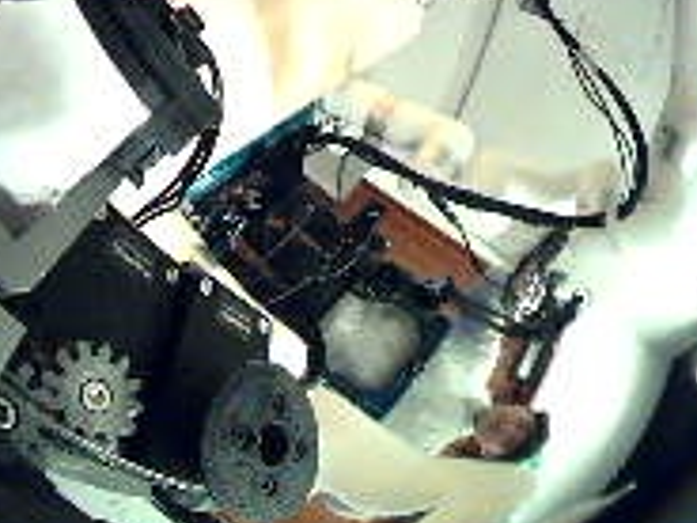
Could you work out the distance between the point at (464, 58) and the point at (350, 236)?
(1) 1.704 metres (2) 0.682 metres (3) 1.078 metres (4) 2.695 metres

(3)

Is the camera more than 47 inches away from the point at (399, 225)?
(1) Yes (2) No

(1)

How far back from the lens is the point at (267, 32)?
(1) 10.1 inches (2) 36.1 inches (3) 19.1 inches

(1)

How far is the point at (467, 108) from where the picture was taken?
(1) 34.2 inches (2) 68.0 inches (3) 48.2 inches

(3)

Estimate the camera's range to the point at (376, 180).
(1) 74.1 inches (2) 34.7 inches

(1)

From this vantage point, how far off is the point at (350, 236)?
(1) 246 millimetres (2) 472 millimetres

(2)

